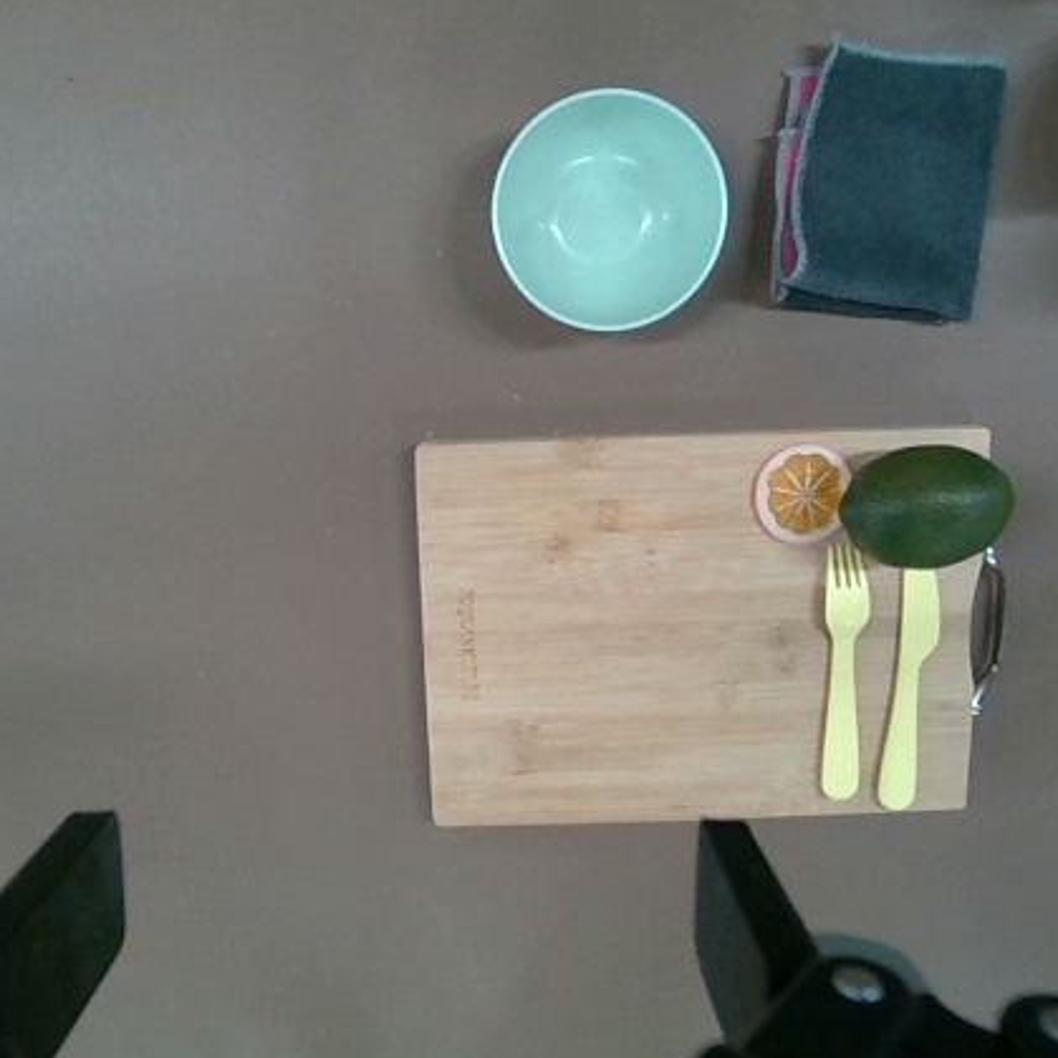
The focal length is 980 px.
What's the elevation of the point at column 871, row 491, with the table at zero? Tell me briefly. Its height is 5.5 cm.
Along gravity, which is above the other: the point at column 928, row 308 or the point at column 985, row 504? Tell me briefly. It's the point at column 985, row 504.
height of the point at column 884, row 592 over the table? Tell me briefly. Its height is 1.6 cm.
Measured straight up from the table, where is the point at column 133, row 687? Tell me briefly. Its height is 0.0 cm.
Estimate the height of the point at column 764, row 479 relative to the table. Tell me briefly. Its height is 1.8 cm.
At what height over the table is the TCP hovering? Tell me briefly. The tips are 41.9 cm up.
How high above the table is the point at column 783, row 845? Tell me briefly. It's 0.0 cm up.
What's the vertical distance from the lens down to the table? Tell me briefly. It's 57.0 cm up.
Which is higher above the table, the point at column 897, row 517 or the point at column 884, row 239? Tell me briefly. The point at column 897, row 517 is higher.
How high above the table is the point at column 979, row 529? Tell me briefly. Its height is 7.4 cm.
